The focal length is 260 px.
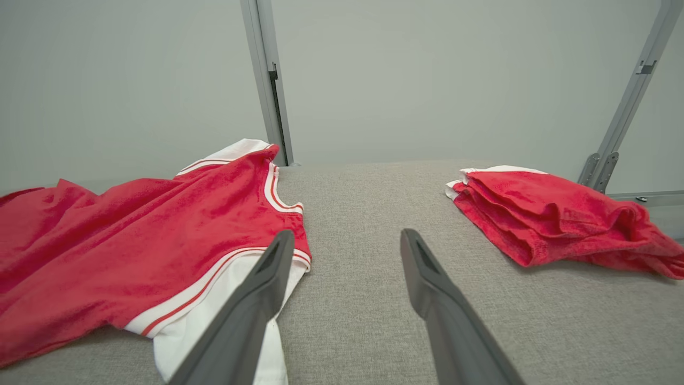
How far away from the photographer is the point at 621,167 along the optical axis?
2.757 ft

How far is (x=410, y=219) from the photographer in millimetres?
300

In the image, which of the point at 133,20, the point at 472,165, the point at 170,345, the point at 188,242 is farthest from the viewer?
the point at 133,20

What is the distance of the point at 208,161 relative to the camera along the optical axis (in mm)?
389

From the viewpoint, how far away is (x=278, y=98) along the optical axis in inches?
28.05

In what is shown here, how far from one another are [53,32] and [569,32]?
1295 millimetres

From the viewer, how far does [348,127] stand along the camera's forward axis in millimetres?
751

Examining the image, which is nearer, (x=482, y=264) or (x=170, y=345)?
(x=170, y=345)

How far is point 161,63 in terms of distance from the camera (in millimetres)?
653

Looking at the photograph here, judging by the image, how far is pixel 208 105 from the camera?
2.327ft

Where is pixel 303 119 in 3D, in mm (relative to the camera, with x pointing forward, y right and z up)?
(738, -103, 205)

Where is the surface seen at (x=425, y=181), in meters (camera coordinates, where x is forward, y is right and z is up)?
(0.387, 0.124, 0.017)

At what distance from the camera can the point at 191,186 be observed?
0.314 m

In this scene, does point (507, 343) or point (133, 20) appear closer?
point (507, 343)

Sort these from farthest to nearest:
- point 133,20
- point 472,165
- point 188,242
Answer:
1. point 133,20
2. point 472,165
3. point 188,242

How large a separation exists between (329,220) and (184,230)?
0.144 metres

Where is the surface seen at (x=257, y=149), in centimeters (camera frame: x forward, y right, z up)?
(41.7, -13.1, 6.8)

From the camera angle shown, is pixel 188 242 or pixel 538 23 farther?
pixel 538 23

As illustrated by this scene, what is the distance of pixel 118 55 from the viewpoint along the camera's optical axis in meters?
0.638

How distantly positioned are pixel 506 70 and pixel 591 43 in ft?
0.764

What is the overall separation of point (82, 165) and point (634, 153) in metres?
1.758

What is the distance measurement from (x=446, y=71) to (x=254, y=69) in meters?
0.496

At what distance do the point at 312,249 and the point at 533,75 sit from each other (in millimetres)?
789
